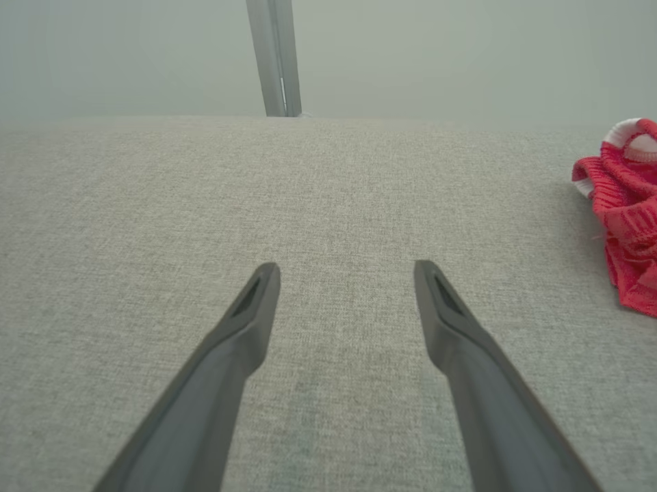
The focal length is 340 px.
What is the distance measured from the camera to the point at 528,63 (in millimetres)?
557

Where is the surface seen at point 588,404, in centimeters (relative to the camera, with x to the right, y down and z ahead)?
(10.1, 6.2, 12.7)

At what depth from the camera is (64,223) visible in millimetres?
214

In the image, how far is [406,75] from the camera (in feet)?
1.96

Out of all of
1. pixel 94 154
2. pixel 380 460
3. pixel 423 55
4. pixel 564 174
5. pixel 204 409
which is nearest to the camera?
pixel 204 409

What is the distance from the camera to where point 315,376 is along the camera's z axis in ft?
0.45

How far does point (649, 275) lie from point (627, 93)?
2.068 feet

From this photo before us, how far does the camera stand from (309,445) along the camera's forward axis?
12.1cm

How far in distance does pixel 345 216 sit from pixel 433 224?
53 millimetres

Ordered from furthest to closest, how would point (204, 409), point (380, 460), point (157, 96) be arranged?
1. point (157, 96)
2. point (380, 460)
3. point (204, 409)

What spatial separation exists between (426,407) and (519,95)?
64.7cm

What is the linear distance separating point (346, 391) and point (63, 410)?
112 mm

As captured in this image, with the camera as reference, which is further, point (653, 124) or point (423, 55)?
point (423, 55)

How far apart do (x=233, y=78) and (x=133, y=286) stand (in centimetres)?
57.6

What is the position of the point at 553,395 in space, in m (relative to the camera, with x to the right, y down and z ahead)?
(0.089, 0.059, 0.130)

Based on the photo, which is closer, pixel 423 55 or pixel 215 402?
pixel 215 402

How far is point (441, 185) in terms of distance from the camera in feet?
0.77

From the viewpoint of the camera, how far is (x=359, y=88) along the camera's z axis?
623 millimetres

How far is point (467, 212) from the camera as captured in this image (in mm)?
211

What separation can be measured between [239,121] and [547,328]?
0.33m

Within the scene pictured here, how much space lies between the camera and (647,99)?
561 mm

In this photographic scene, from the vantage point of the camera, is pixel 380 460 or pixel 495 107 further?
pixel 495 107

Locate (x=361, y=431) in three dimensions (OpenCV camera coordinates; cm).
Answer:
(1.2, 6.8, 12.3)
